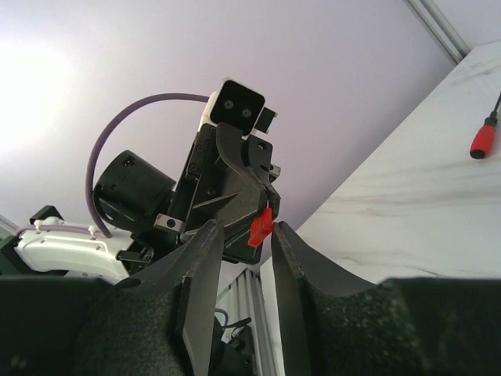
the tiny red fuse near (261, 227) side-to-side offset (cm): right: 1
